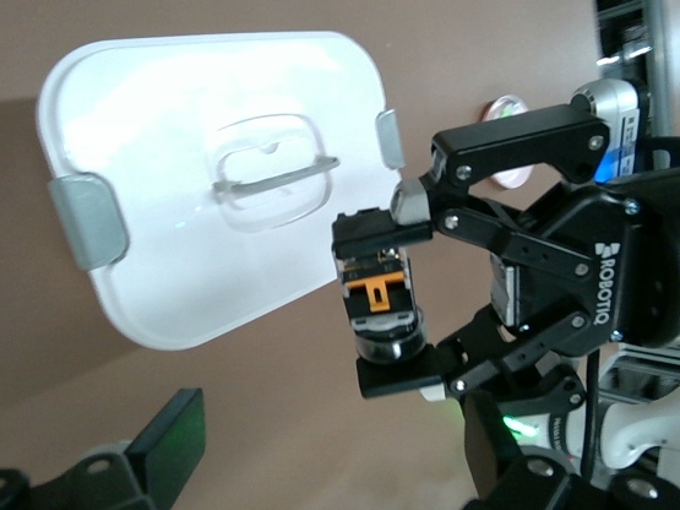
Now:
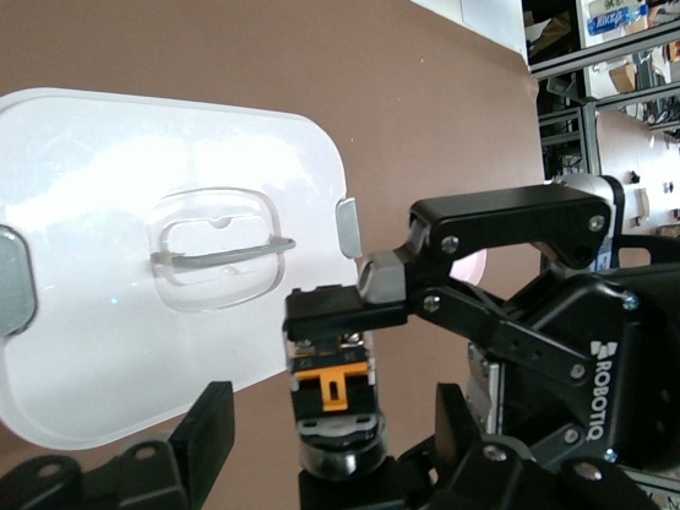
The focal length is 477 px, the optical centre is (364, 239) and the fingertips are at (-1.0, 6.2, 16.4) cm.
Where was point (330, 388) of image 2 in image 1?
[375, 294]
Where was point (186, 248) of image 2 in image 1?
[242, 175]
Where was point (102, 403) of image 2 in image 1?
[193, 312]
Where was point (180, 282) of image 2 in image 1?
[241, 207]
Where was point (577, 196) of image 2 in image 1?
[580, 118]
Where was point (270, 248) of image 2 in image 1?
[316, 168]
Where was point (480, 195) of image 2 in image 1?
[493, 124]
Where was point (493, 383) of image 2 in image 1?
[509, 282]
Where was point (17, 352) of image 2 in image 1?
[121, 276]
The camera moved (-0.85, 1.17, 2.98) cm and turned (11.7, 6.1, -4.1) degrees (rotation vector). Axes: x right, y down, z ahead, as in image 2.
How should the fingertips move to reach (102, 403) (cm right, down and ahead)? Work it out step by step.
Same point in image 1: (193, 312)
Lens distortion: small, but the point shifts too little to triangulate reliably
Estimated depth: about 30.6 cm
Right of the camera: about -17.0 cm
Down from the camera: about 10.7 cm
From the fingertips = (right, down, depth) - fingertips = (-17.0, 10.7, 30.6) - (-1.0, 6.2, 16.4) = (-16.0, 4.5, 14.2) cm
If I closed now, would that point be between the fingertips? no
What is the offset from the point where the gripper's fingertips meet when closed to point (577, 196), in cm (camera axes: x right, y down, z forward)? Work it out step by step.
Same point in image 1: (580, 118)
Lens distortion: small
With the camera's turn undone = (580, 118) rotated by (-11.7, -6.1, 4.1) degrees = (521, 234)
Disparity in x = 521 - 577 = -56 px
Pixels from centre = 521 - 364 = 157 px
Depth = (focal length * move right - pixels from centre * move ahead) / disparity = (477 * (-0.85) - 157 * 2.98) / (-56) = (-405.45 - 467.86) / (-56) = -873.31 / (-56) = 15.6 cm
Right of the camera = (x - centre x) * depth / focal length = (577 - 364) * 15.6 / 477 = 7.0 cm
Down from the camera = (y - centre y) * depth / focal length = (196 - 239) * 15.6 / 477 = -1.4 cm
From the fingertips = (right, down, depth) - fingertips = (7.0, -1.4, 15.6) - (-1.0, 6.2, 16.4) = (8.0, -7.6, -0.8) cm
If I closed now, would that point be between the fingertips? no
